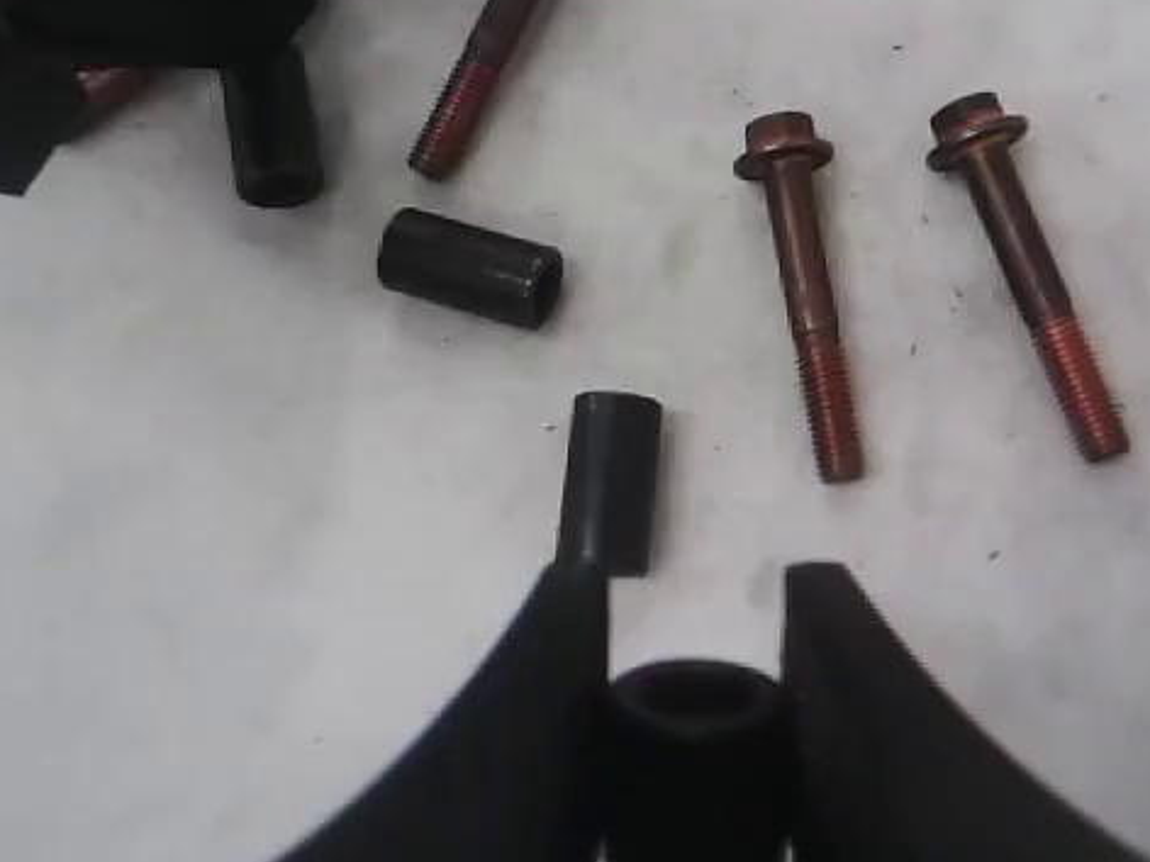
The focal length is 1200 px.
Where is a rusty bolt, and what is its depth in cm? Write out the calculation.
Position in the image: (783, 154)
Endpoints: (779, 115), (811, 435)
Size in pixels = √((811 − 779)² + (435 − 115)²) = 322 px
True size ≈ 6.3 cm
Distance = focal length × true size / size in pixels = 1200 × 6.3 / 322 = 23.5 cm
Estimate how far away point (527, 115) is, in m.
0.261
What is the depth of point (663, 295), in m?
0.246
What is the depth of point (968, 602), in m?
0.223
